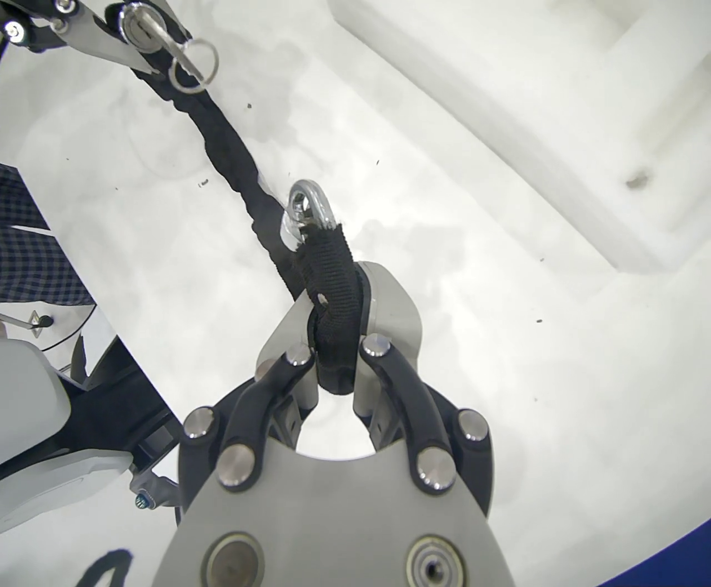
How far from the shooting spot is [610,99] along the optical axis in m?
0.145

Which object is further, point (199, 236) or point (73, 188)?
point (73, 188)

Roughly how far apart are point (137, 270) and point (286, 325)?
0.280m

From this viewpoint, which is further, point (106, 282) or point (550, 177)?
point (106, 282)

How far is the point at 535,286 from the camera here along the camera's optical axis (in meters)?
0.194

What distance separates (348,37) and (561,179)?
0.201 m

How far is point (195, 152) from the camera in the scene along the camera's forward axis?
257 mm

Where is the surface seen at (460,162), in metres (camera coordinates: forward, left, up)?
(0.200, -0.089, 0.093)

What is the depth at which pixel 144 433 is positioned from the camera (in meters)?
0.580

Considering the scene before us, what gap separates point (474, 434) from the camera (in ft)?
0.215

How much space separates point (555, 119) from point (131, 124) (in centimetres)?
38.9

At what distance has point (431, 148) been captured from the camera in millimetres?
204

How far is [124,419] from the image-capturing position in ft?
1.766

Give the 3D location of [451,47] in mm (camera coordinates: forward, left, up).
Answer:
(162, -69, 153)

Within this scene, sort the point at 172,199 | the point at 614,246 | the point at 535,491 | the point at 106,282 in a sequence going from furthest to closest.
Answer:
the point at 106,282 > the point at 172,199 > the point at 535,491 > the point at 614,246

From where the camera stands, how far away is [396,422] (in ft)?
0.230

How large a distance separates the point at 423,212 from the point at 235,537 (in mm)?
210

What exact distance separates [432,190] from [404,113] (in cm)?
6.6

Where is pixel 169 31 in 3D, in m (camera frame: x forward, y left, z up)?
(0.124, 0.089, 0.128)

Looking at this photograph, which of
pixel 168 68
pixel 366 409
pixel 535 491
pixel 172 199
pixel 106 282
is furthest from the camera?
pixel 106 282

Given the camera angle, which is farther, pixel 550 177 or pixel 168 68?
pixel 550 177

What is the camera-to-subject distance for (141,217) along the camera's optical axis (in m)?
0.281

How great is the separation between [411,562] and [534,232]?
0.215 meters
